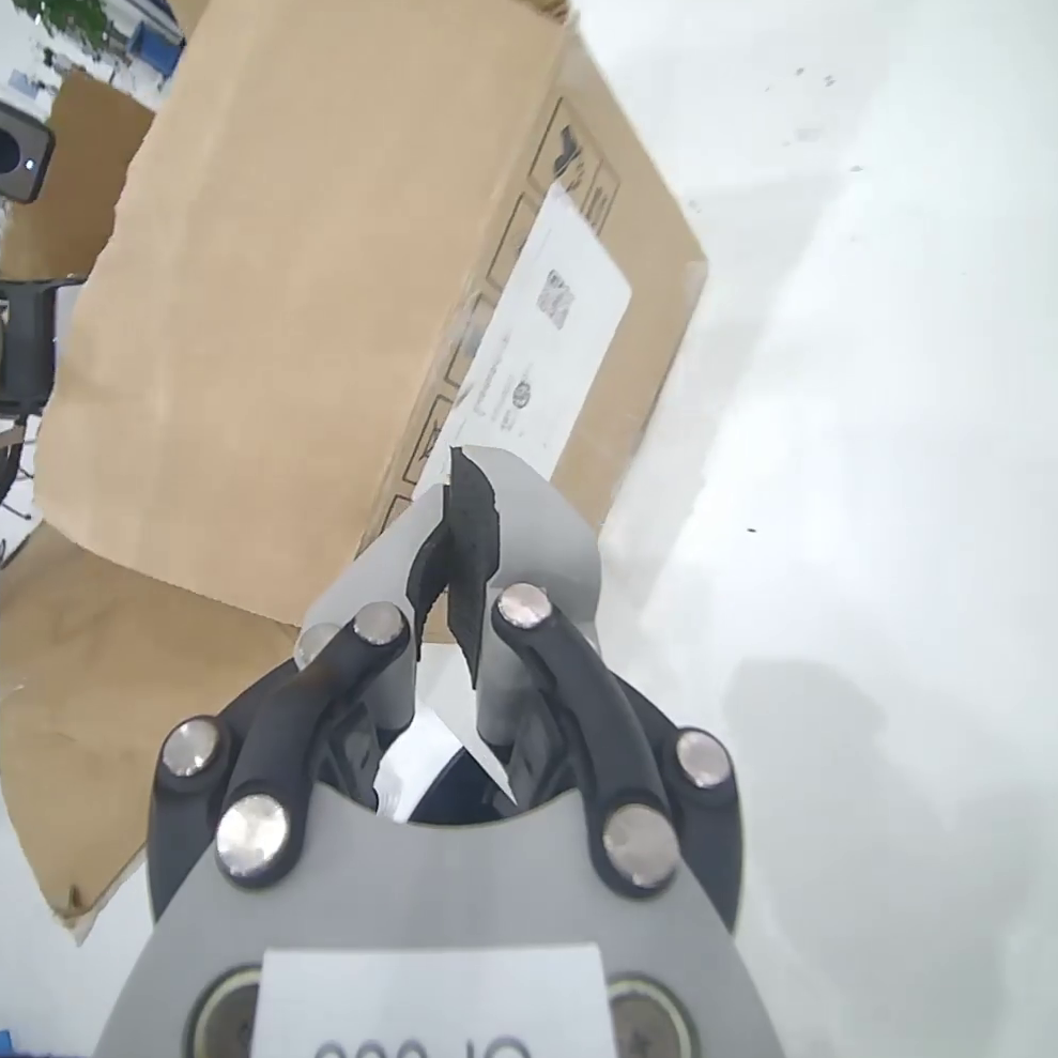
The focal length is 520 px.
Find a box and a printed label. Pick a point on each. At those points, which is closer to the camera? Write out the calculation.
Box: pixel (366, 129), depth ≈ 15.7 cm
Printed label: pixel (504, 1008), depth ≈ 4.5 cm
Depths: 4.5 < 15.7
Answer: printed label
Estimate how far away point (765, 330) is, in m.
0.25
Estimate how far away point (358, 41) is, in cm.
15.5
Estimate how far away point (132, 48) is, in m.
4.80
